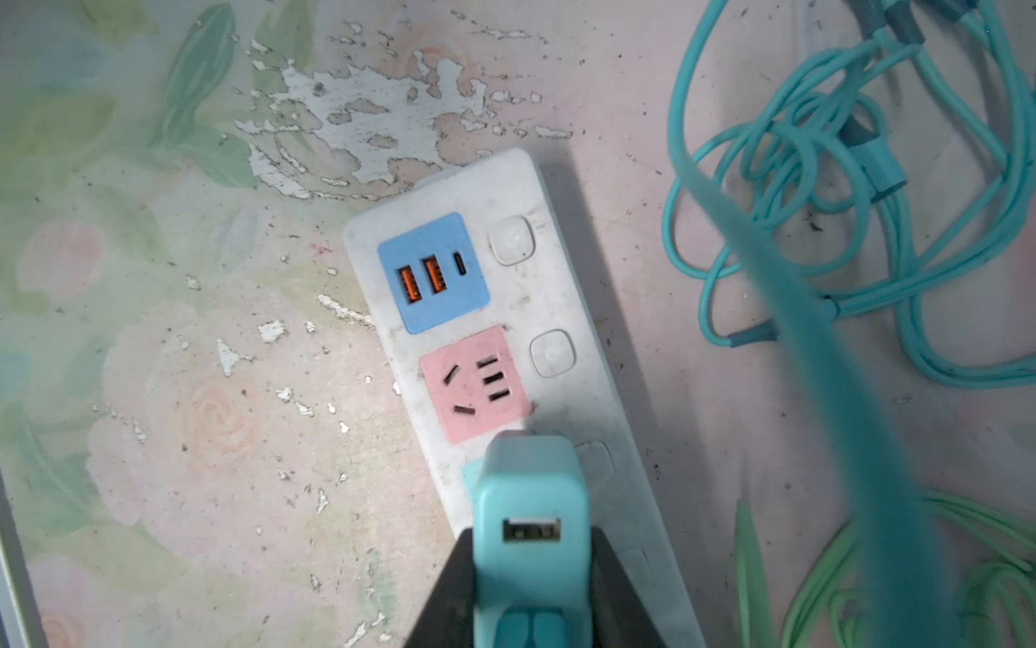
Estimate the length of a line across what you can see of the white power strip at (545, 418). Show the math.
Physical size ≈ 7.6 cm
Edges: (427, 461), (616, 393)
Size in the image = √((616 − 427)² + (461 − 393)²) = 201 px
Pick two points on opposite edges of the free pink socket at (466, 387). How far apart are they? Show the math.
Physical size ≈ 3.4 cm
Edges: (432, 401), (516, 369)
Size in the image = √((516 − 432)² + (401 − 369)²) = 90 px
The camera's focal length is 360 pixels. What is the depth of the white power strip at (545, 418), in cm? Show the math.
Depth = focal length × physical size ÷ size in the image = 360 × 7.6 ÷ 201 = 13.6 cm
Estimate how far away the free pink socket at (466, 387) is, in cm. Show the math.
Depth = focal length × physical size ÷ size in the image = 360 × 3.4 ÷ 90 = 13.6 cm
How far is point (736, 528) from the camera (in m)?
0.171
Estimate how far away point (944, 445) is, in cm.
16.7
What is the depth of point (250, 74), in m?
0.163
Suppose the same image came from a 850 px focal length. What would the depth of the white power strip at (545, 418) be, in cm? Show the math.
Depth = focal length × physical size ÷ size in the image = 850 × 7.6 ÷ 201 = 32.1 cm
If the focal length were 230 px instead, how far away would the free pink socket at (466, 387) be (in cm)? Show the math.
Depth = focal length × physical size ÷ size in the image = 230 × 3.4 ÷ 90 = 8.7 cm
